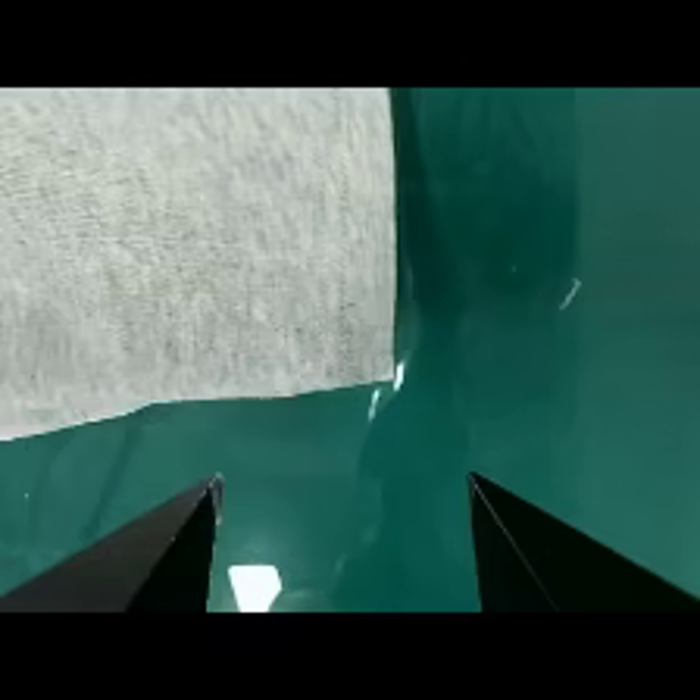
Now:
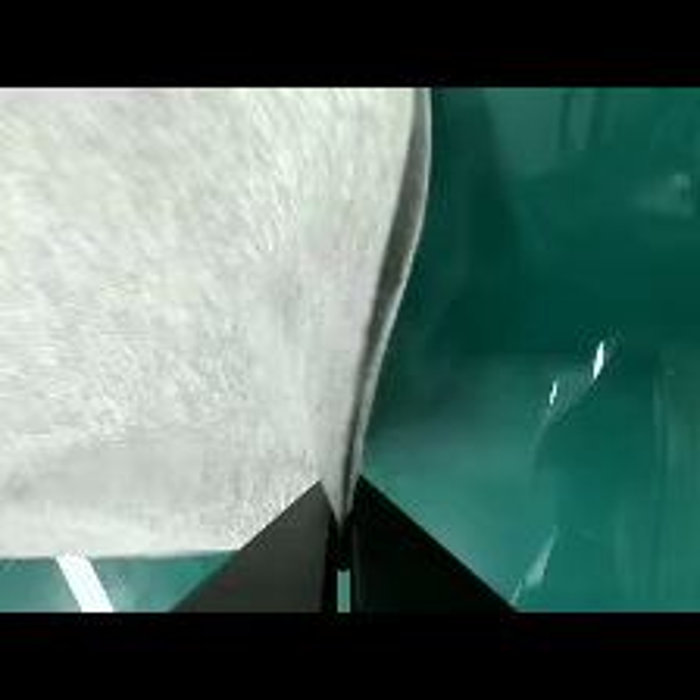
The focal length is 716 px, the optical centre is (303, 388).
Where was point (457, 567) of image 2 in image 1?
on the gripper
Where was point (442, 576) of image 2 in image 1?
on the gripper
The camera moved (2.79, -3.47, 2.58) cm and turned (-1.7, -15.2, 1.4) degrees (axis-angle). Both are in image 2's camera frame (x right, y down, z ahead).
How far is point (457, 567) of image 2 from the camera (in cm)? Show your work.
In image 1: it moves with the camera, so can't triangulate
Depth by eye ≈ 12.0 cm
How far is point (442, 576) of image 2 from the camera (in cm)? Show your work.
In image 1: it moves with the camera, so can't triangulate
Depth by eye ≈ 11.6 cm
